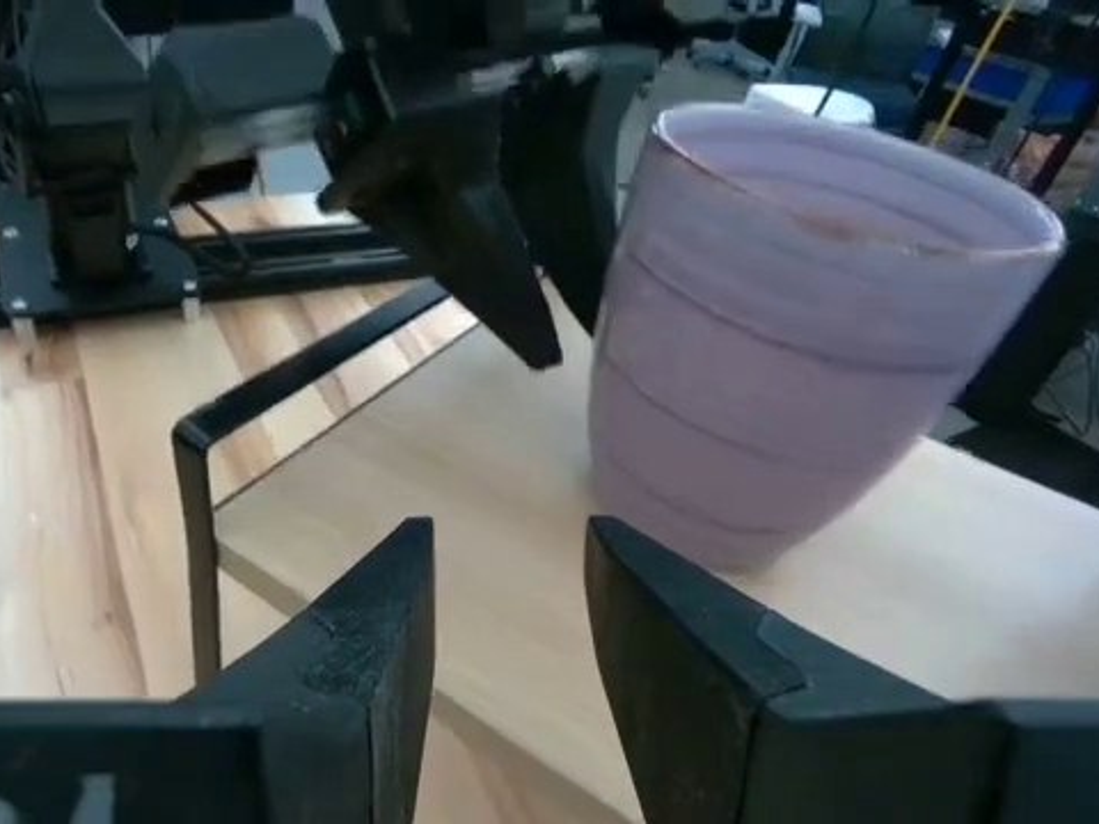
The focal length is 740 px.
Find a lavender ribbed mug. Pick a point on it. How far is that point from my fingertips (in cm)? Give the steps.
Where the fingertips would meet: pixel (519, 543), depth ~ 10.9 cm
Lavender ribbed mug: pixel (832, 262), depth ~ 13.3 cm
Forward = object depth - fingertip depth = 13.3 - 10.9 = 2.4 cm
Right of the fingertips ~ 5.9 cm
Down from the fingertips ~ -4.6 cm
Straight-line distance = sqrt(forward**2 + right**2 + down**2) = sqrt(2.4**2 + 5.9**2 + (-4.6)**2) = 7.9 cm
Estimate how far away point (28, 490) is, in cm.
38.6
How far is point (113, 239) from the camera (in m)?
0.496
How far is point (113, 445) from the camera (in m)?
0.423
